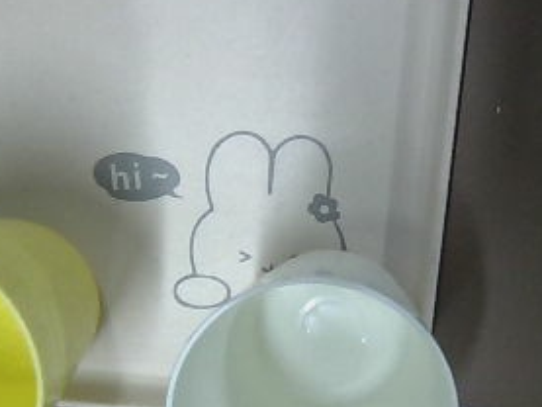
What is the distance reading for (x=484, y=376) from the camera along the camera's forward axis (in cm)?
30.1

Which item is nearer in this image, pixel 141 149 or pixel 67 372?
pixel 67 372

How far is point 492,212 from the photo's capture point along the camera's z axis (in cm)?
29.0

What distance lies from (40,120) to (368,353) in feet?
0.42

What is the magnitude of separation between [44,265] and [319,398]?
9.5cm

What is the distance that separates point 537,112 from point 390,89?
0.156 ft

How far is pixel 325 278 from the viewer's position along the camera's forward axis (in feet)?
0.84

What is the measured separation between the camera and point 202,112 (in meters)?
0.29

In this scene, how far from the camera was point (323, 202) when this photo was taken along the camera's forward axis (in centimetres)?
29.4

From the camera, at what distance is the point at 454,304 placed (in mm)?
297

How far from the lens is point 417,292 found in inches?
11.58

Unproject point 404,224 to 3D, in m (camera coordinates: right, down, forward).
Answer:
(0.043, 0.007, 0.291)

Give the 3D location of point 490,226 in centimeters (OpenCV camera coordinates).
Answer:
(7.1, 0.7, 29.0)

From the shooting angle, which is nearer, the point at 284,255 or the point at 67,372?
the point at 67,372

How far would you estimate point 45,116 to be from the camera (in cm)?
29.8

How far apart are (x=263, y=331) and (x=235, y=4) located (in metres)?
0.10

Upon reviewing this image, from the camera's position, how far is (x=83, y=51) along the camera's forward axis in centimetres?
29.3

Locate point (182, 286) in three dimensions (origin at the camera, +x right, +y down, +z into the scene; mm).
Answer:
(-28, 27, 305)

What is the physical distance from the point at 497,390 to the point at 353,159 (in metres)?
0.09

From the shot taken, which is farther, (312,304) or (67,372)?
(312,304)
